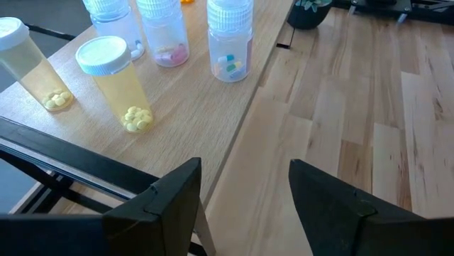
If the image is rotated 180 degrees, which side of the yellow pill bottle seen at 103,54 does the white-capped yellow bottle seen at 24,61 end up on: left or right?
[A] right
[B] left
[A]
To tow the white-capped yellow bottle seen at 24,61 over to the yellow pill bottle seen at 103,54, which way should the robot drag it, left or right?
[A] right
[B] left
[A]
